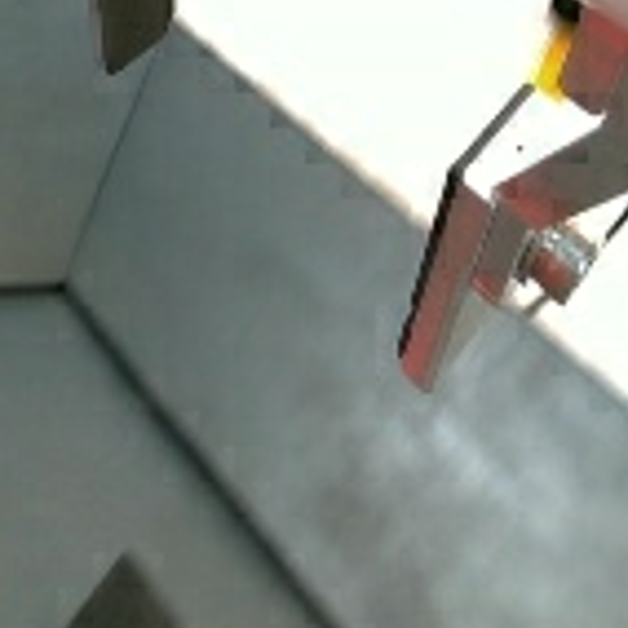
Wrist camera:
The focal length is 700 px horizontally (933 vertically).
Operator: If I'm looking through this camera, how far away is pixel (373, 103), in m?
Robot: Close to 0.610 metres.
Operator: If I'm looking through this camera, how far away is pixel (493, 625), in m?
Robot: Close to 0.391 metres.
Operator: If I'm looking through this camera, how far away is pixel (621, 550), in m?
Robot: Close to 0.408 metres.
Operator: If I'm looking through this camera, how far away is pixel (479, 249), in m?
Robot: Close to 0.108 metres.
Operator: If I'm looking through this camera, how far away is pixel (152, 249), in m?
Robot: Close to 0.502 metres.
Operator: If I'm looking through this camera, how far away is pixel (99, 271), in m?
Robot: Close to 0.496 metres.
